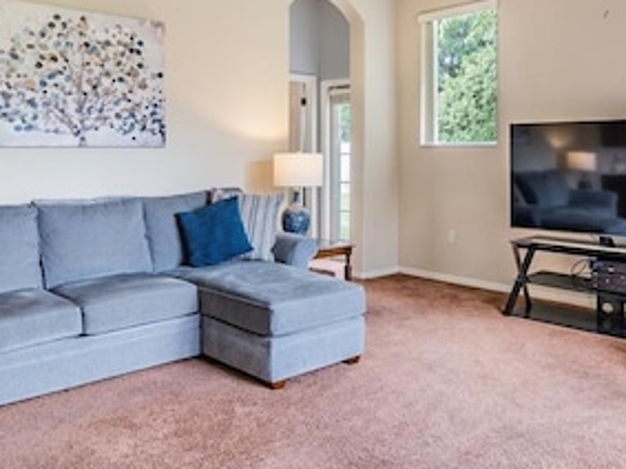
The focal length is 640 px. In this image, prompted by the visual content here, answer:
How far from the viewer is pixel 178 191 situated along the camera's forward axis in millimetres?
4685

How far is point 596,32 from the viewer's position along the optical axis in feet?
14.9

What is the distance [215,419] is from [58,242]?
1521mm

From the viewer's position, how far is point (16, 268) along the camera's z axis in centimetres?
367

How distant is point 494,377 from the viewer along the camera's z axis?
135 inches

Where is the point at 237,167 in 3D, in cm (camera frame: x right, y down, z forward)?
(-56, -54, 499)

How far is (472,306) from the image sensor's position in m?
4.93

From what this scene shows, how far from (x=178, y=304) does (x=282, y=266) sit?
706 mm

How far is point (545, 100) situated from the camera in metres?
4.93

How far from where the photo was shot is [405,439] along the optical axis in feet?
8.98

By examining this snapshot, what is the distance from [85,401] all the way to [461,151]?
3.74 meters

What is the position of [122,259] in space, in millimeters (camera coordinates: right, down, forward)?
(-1128, 136, 4001)

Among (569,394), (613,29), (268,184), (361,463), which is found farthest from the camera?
(268,184)

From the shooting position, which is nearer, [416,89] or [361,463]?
[361,463]

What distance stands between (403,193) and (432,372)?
2965mm

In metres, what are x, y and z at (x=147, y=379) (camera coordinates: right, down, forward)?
(-0.85, 0.74, 3.52)

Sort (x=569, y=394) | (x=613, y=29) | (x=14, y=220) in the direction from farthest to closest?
(x=613, y=29) > (x=14, y=220) > (x=569, y=394)

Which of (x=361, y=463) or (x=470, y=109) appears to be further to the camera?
(x=470, y=109)

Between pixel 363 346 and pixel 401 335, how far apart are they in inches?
20.3

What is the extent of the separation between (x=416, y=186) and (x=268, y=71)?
189 centimetres

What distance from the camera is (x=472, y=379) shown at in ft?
11.2

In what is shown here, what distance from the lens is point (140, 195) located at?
4.47m
